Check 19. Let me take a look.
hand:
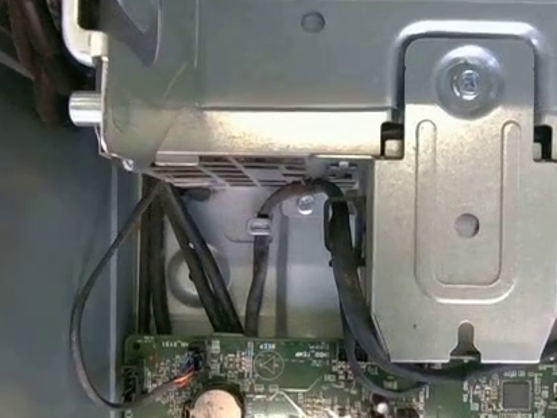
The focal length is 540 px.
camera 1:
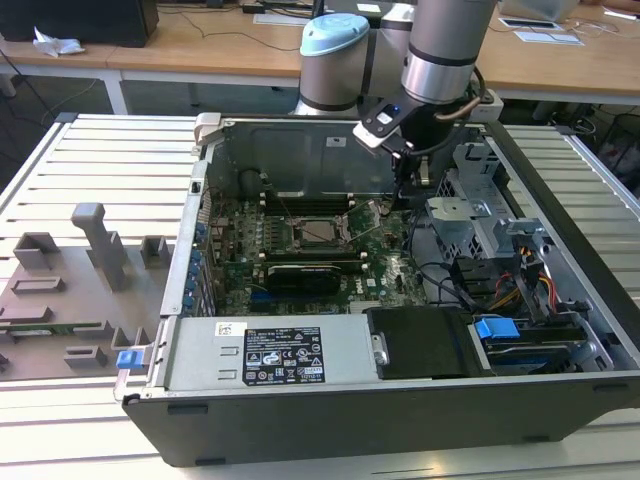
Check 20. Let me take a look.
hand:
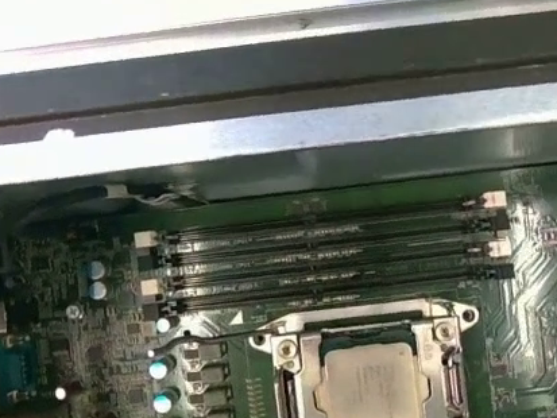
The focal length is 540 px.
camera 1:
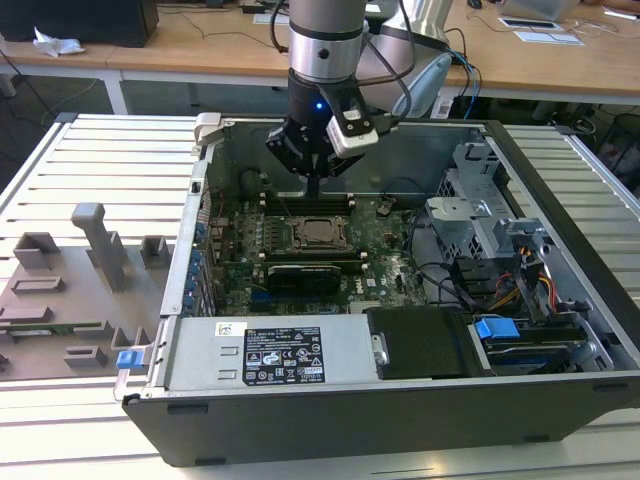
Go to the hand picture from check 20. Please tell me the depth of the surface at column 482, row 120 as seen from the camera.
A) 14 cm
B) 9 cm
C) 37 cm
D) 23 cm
B
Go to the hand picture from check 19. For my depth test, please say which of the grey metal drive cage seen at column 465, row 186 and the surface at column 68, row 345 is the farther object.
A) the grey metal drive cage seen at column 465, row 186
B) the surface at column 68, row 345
B
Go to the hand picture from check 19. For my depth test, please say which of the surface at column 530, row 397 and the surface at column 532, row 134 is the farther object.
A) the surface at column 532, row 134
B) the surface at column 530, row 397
B
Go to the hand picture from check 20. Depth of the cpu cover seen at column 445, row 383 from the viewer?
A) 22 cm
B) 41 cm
A
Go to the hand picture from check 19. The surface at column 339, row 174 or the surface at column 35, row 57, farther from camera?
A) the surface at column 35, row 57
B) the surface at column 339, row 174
B
